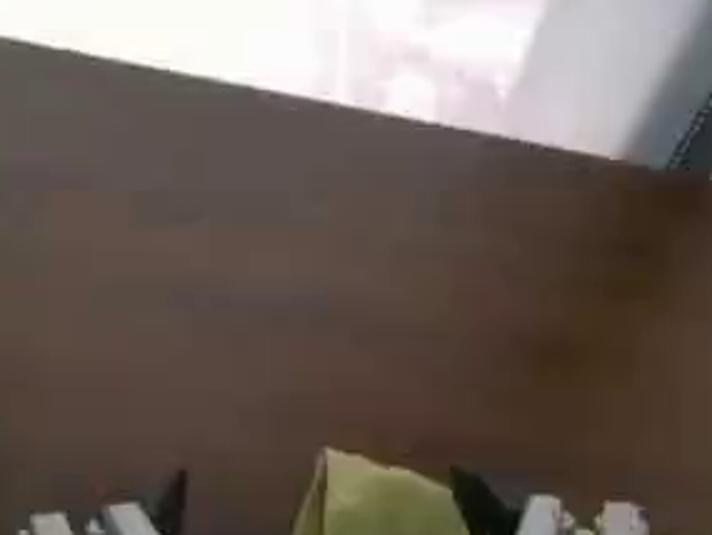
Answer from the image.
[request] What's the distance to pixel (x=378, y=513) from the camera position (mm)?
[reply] Approx. 230 mm.
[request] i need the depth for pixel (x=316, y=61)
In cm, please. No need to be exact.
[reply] Approx. 57 cm.
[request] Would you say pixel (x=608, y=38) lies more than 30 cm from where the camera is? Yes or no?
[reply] Yes.
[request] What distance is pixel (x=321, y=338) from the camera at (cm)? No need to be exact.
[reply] Approx. 29 cm.
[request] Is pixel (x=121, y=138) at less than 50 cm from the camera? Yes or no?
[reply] Yes.
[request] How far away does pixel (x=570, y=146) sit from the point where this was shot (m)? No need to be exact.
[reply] Approx. 0.62 m.
